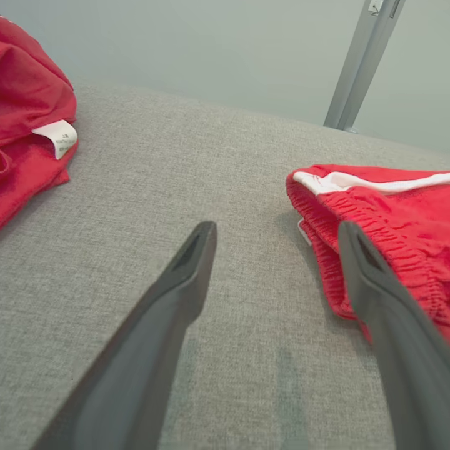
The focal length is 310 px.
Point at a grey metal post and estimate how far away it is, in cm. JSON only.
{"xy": [362, 62], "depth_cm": 60.4}
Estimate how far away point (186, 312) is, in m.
0.08
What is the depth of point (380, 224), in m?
0.16
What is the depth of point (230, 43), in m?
0.58
